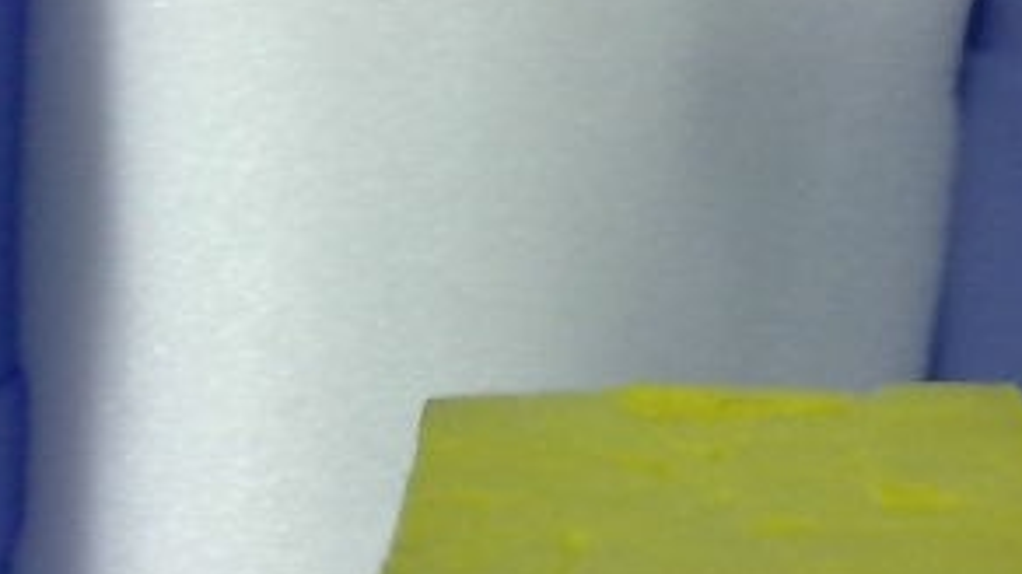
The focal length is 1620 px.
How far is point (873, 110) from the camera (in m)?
0.296
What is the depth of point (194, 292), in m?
0.306
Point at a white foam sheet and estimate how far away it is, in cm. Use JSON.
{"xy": [498, 33], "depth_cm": 29.8}
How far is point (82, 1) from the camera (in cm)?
30.0
